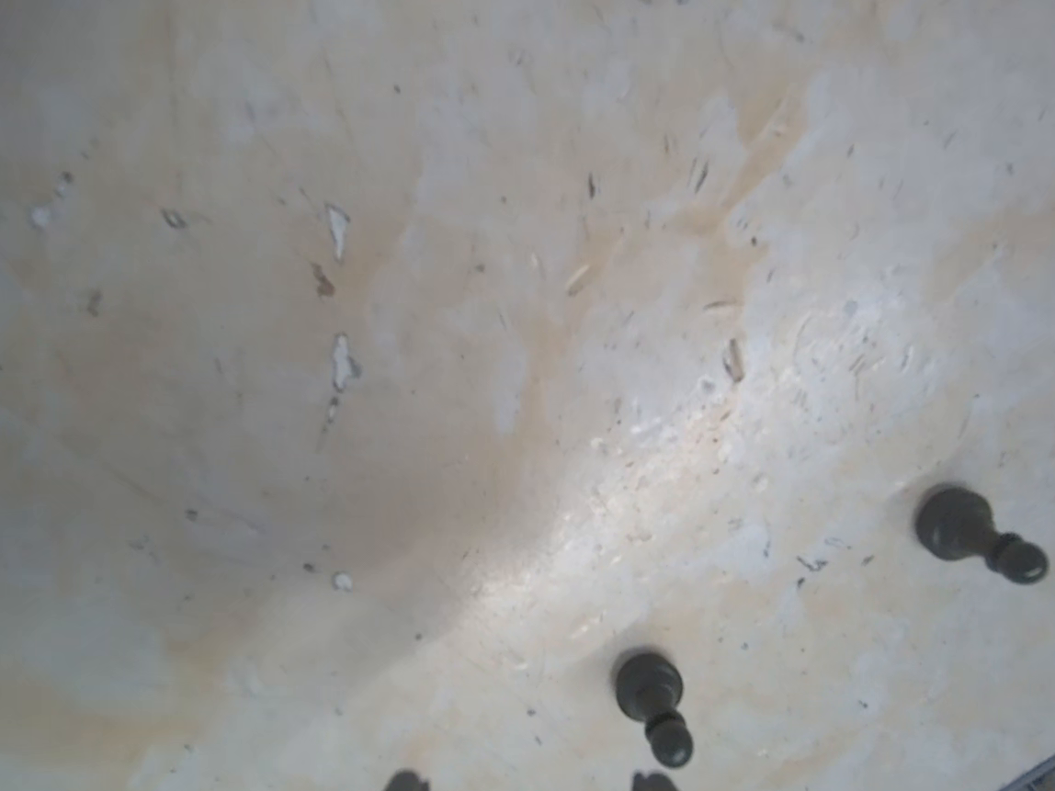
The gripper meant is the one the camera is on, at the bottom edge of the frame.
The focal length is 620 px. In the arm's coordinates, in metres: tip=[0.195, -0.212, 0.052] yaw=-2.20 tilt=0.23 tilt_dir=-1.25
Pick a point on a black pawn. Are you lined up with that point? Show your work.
Black pawn: pixel (652, 706)
Where the gripper would land: (484, 636)
Gap right in the image ≈ 0.036 m
Gap up in the image ≈ -0.014 m
Image right, in the arm's axes = (cos(yaw), sin(yaw)) = (cos(-2.20), sin(-2.20)) = (-0.589, -0.808)
Image up, in the arm's axes = (-sin(yaw), cos(yaw)) = (0.808, -0.589)
Move = gap right · image right + gap up · image up = 0.036 · (-0.589, -0.808) + (-0.014) · (0.808, -0.589) = (-0.033, -0.021) m
New position = tip + move = (0.195, -0.212) + (-0.033, -0.021) = (0.162, -0.233) m
Length of the move = √((-0.033)² + (-0.021)²) = 0.039 m
Lined up (within 0.02 m)? 0.039 ≥ 0.02, so no
